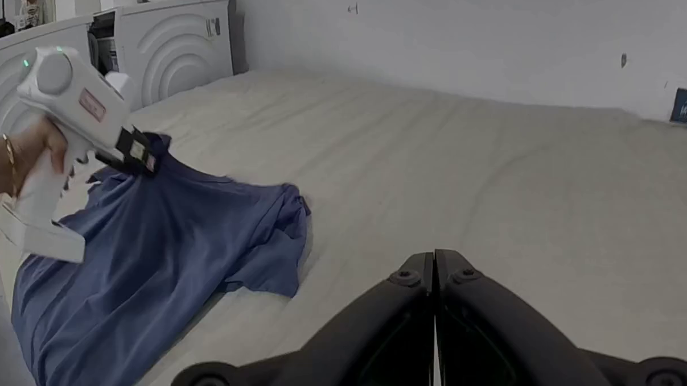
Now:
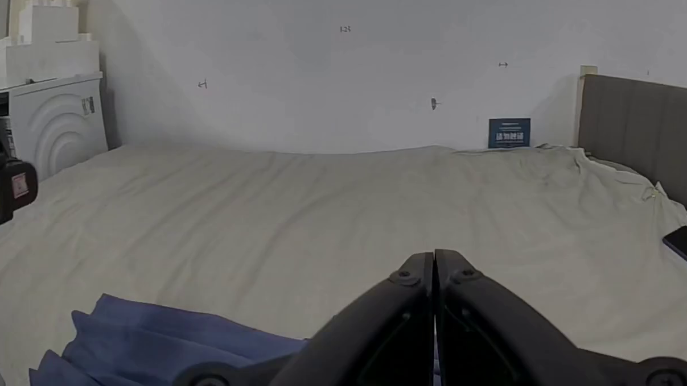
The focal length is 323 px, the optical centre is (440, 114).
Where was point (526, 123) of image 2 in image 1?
out of view
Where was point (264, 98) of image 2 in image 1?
[427, 30]
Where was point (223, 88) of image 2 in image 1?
[378, 16]
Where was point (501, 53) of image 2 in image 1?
out of view
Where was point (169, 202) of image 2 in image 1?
[313, 141]
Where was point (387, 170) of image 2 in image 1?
[578, 131]
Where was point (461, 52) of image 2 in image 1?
[659, 7]
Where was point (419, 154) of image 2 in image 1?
[605, 117]
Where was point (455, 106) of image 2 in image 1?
[645, 68]
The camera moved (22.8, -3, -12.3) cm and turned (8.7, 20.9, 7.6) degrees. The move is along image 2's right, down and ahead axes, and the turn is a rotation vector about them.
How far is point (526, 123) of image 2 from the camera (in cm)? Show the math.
In image 1: out of view, so can't triangulate
Estimated depth ≈ 128.7 cm
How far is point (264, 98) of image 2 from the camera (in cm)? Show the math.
In image 1: (427, 30)
Lens distortion: too large to triangulate
Estimated depth ≈ 116.0 cm
